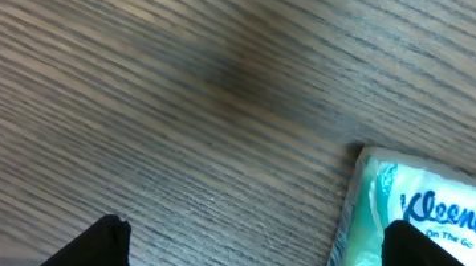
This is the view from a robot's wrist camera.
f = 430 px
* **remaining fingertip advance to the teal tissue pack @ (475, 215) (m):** 0.02
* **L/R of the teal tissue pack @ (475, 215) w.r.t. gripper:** right
